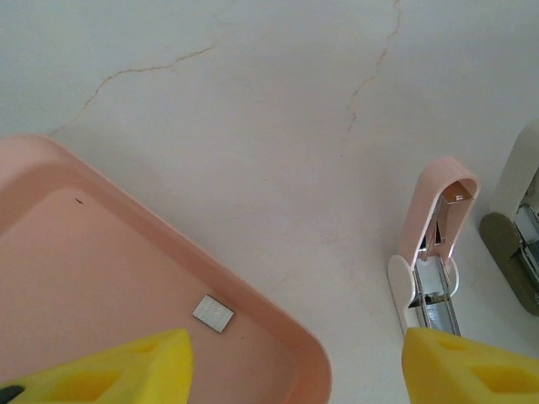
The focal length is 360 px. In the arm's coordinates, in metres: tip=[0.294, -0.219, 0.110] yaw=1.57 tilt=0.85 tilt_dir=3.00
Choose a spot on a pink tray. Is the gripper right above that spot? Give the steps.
Pink tray: at (273, 323)
Spot straight below the gripper: (269, 354)
Error right in the image ≈ 0.000 m
Error up in the image ≈ 0.013 m
Image right, in the arm's axes = (cos(yaw), sin(yaw)) = (cos(1.57), sin(1.57)) = (0.001, 1.000)
Image up, in the arm's axes = (-sin(yaw), cos(yaw)) = (-1.000, 0.001)
Move = error right · image right + error up · image up = 0.000 · (0.001, 1.000) + 0.013 · (-1.000, 0.001) = (-0.013, 0.000) m
Target = tip + move = (0.294, -0.219) + (-0.013, 0.000) = (0.281, -0.219) m
Length of the move = √((-0.013)² + 0.000²) = 0.013 m
Lined up (within 0.02 m)? 0.013 < 0.02, so yes
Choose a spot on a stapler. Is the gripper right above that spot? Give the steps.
Stapler: at (432, 268)
Spot straight below the gripper: (269, 354)
Error right in the image ≈ 0.081 m
Error up in the image ≈ 0.040 m
Image right, in the arm's axes = (cos(yaw), sin(yaw)) = (cos(1.57), sin(1.57)) = (0.001, 1.000)
Image up, in the arm's axes = (-sin(yaw), cos(yaw)) = (-1.000, 0.001)
Move = error right · image right + error up · image up = 0.081 · (0.001, 1.000) + 0.040 · (-1.000, 0.001) = (-0.040, 0.081) m
Target = tip + move = (0.294, -0.219) + (-0.040, 0.081) = (0.254, -0.138) m
Length of the move = √((-0.040)² + 0.081²) = 0.090 m
Lined up (within 0.02 m)? 0.090 ≥ 0.02, so no
